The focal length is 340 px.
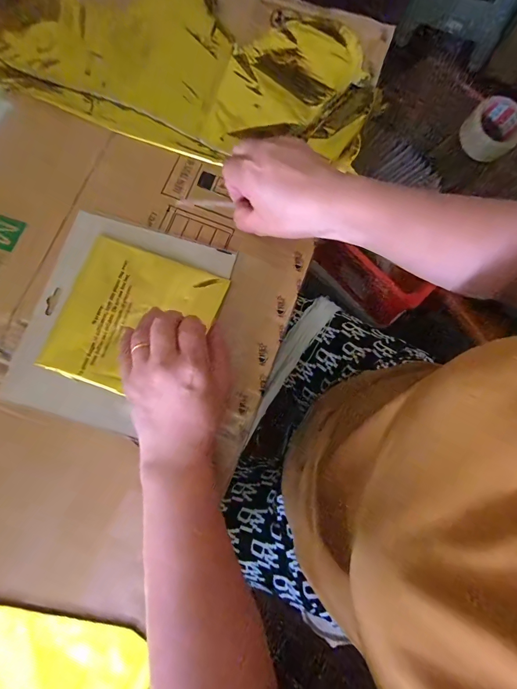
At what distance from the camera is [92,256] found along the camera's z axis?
1.080 feet

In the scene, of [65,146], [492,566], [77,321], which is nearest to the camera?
[492,566]

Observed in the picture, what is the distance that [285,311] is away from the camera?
337 millimetres

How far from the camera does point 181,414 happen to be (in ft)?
0.824

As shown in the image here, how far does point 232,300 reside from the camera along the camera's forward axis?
331mm

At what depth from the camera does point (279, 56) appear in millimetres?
386

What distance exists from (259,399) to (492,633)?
0.216 metres

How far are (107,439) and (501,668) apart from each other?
0.290 meters

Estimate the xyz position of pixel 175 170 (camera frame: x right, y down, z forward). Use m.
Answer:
(-0.088, -0.184, 0.358)

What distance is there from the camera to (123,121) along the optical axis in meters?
0.367

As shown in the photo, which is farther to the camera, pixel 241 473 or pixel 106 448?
pixel 241 473

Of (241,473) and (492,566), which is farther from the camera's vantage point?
(241,473)

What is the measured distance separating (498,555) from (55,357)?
345 mm

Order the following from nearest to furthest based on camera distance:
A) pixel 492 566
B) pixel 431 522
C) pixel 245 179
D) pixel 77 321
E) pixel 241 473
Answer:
pixel 492 566, pixel 431 522, pixel 245 179, pixel 77 321, pixel 241 473

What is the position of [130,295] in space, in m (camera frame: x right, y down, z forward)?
(-0.124, -0.047, 0.325)

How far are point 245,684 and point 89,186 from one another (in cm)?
43.2

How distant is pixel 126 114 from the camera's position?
368mm

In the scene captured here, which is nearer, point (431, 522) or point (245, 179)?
point (431, 522)

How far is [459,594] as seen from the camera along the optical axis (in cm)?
15.5

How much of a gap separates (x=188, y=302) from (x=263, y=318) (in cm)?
7.5

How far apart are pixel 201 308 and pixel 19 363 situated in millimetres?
174

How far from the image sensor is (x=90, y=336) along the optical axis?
1.031 ft

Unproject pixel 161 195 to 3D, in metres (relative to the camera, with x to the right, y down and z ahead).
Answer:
(-0.101, -0.156, 0.354)
